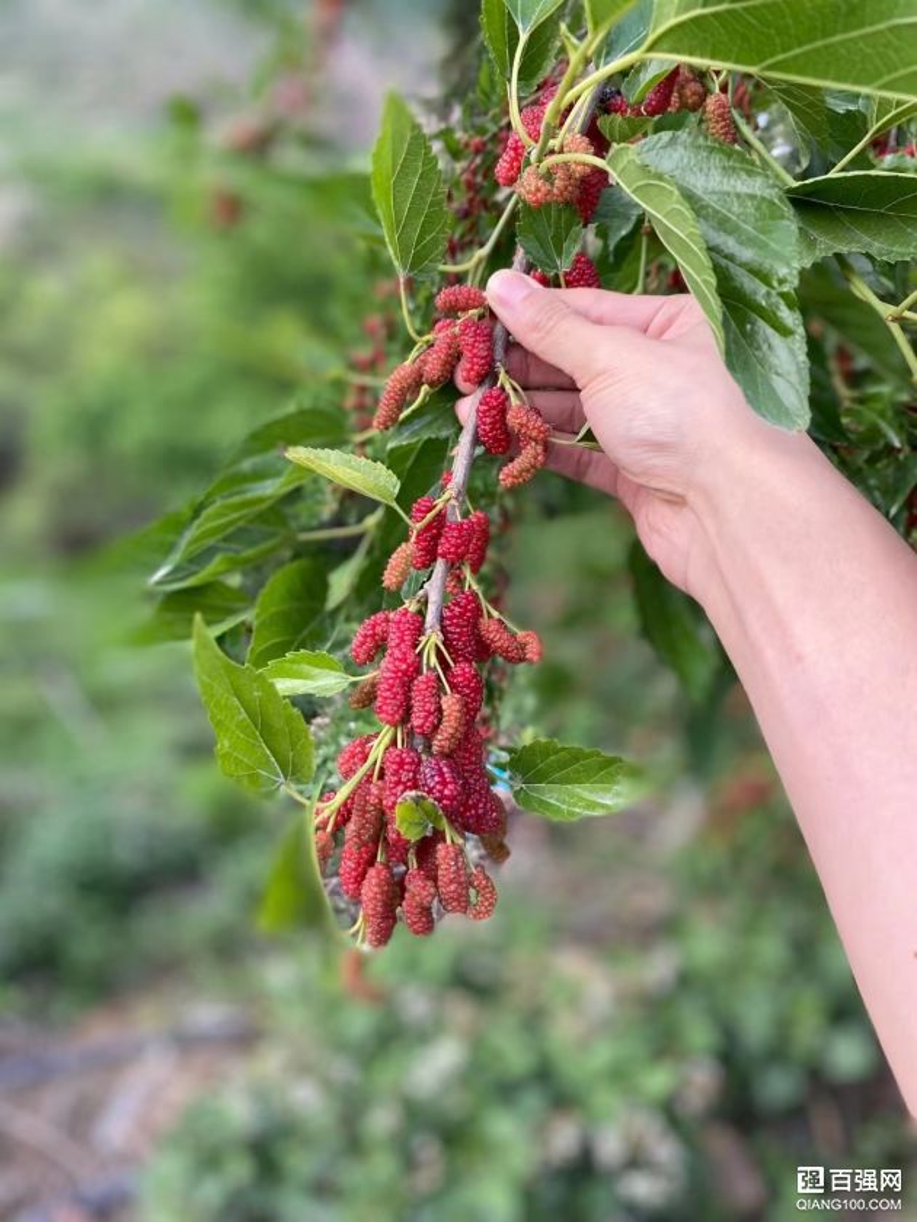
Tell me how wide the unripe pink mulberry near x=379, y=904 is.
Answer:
0.01 m
